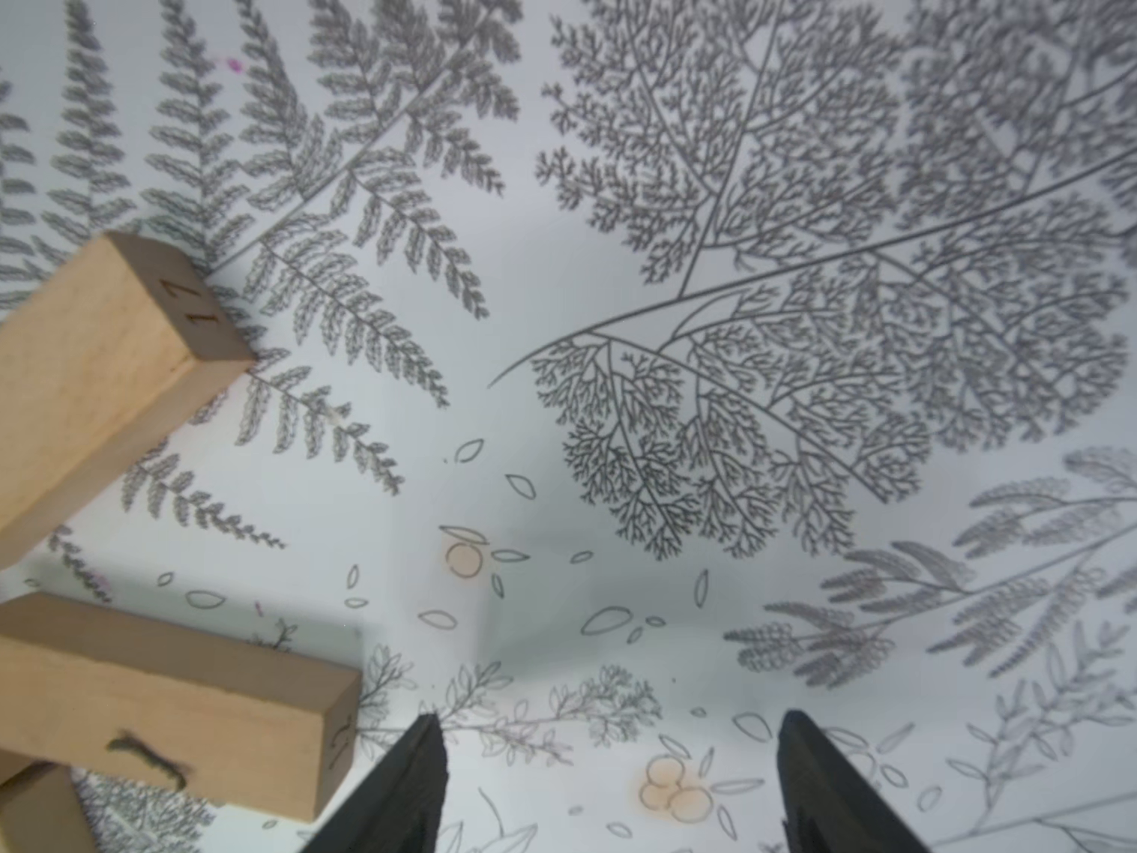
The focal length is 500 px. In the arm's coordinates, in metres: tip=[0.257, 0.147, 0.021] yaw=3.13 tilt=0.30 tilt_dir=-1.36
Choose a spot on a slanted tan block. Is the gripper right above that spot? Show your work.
Slanted tan block: at (35, 826)
Spot straight below the gripper: (612, 692)
Offset right in the image ≈ -0.130 m
Offset up in the image ≈ -0.032 m
Image right, in the arm's axes = (cos(yaw), sin(yaw)) = (cos(3.13), sin(3.13)) = (-1.000, 0.012)
Image up, in the arm's axes = (-sin(yaw), cos(yaw)) = (-0.012, -1.000)
Move = offset right × image right + offset up × image up = -0.130 × (-1.000, 0.012) + (-0.032) × (-0.012, -1.000) = (0.130, 0.030) m
Goal = tip + move = (0.257, 0.147) + (0.130, 0.030) = (0.387, 0.177) m
Distance to move = √(0.130² + 0.030²) = 0.133 m
Lined up (within 0.02 m)? 0.133 ≥ 0.02, so no
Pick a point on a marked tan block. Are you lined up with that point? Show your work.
Marked tan block: at (75, 676)
Spot straight below the gripper: (612, 692)
Offset right in the image ≈ -0.106 m
Offset up in the image ≈ 0.008 m
Image right, in the arm's axes = (cos(yaw), sin(yaw)) = (cos(3.13), sin(3.13)) = (-1.000, 0.012)
Image up, in the arm's axes = (-sin(yaw), cos(yaw)) = (-0.012, -1.000)
Move = offset right × image right + offset up × image up = -0.106 × (-1.000, 0.012) + 0.008 × (-0.012, -1.000) = (0.106, -0.009) m
Goal = tip + move = (0.257, 0.147) + (0.106, -0.009) = (0.363, 0.138) m
Distance to move = √(0.106² + (-0.009)²) = 0.106 m
Lined up (within 0.02 m)? 0.106 ≥ 0.02, so no
